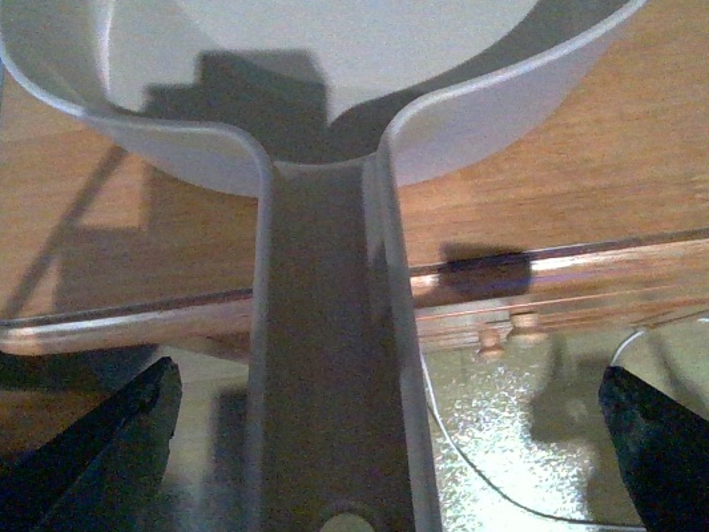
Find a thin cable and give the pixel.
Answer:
(512,502)

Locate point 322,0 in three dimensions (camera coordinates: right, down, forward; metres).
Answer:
(-0.013, -0.106, 0.213)

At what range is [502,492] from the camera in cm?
62.1

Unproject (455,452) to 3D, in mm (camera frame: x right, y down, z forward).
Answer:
(121, 225, 638)

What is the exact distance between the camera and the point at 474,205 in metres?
0.184

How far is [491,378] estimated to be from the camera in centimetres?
65.4

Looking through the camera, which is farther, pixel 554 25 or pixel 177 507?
pixel 177 507

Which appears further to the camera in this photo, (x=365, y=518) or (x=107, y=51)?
(x=107, y=51)

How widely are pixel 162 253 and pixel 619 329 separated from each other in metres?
0.611

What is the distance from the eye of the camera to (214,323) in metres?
0.189

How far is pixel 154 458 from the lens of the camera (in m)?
0.089

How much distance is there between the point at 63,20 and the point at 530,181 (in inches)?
7.20

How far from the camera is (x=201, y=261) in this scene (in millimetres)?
188

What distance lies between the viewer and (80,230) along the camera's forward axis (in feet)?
0.645

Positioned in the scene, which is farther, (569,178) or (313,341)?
(569,178)

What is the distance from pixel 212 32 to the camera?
215 millimetres

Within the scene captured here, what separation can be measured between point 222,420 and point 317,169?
606mm

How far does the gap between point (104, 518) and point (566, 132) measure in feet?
0.587
